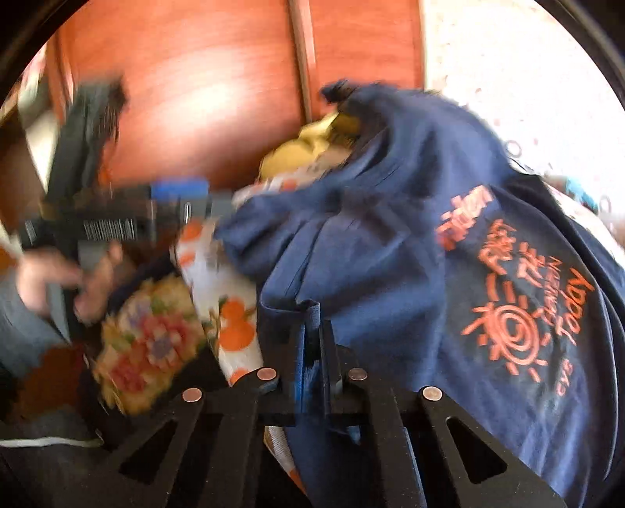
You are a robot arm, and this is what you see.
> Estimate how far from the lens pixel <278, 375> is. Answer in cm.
7.2 centimetres.
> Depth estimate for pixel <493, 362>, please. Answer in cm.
12.7 centimetres.
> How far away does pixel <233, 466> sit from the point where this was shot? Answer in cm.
3.7 centimetres.
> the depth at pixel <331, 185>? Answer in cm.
20.6 centimetres.
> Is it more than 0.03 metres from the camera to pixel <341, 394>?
Yes.
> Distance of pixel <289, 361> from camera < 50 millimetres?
No.
